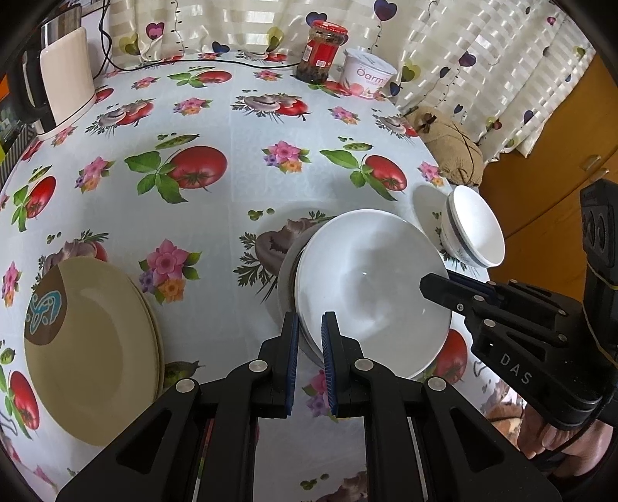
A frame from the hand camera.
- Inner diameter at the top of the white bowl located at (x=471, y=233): 10.4 cm
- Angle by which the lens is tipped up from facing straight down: 30 deg
